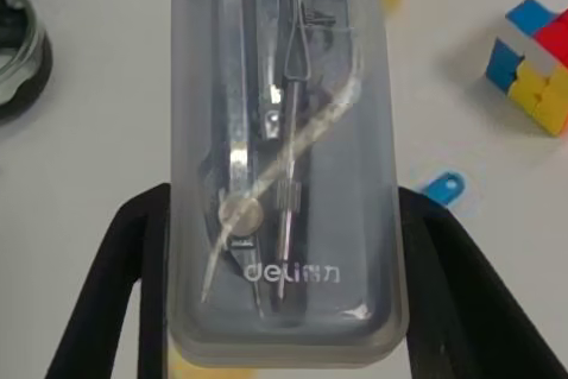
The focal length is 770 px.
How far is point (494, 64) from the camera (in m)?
0.426
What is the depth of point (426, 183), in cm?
42.7
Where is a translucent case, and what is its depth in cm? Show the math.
Position in the image: (285, 264)
Edges: (172, 82), (387, 82)
Apparent span = 387 - 172 = 215 px
Physical span ~ 2.5 cm
Distance from the camera = focal length * physical span / apparent span = 770 * 2.5 / 215 = 9.0 cm
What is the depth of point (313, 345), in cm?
8.4
